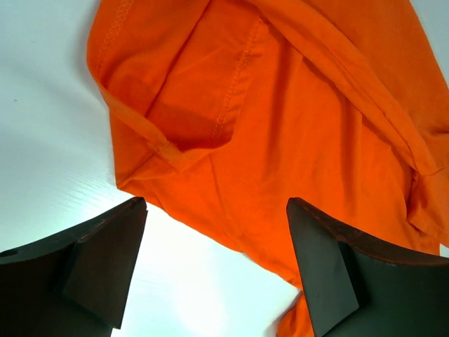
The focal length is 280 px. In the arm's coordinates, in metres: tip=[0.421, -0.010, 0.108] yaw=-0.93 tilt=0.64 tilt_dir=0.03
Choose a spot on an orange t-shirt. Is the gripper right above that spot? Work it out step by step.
Orange t-shirt: at (231, 119)
Going straight down, the gripper lands at: (182, 163)
Offset right in the image ≈ 0.051 m
Offset up in the image ≈ 0.025 m
Image right, in the arm's axes = (cos(yaw), sin(yaw)) = (cos(-0.93), sin(-0.93)) = (0.598, -0.802)
Image up, in the arm's axes = (-sin(yaw), cos(yaw)) = (0.802, 0.598)
Move = offset right * image right + offset up * image up = 0.051 * (0.598, -0.802) + 0.025 * (0.802, 0.598) = (0.051, -0.026) m
New position = tip + move = (0.421, -0.010) + (0.051, -0.026) = (0.472, -0.036) m
Length of the move = sqrt(0.051^2 + (-0.026)^2) = 0.057 m
Lined up (within 0.02 m)? 0.057 >= 0.02, so no
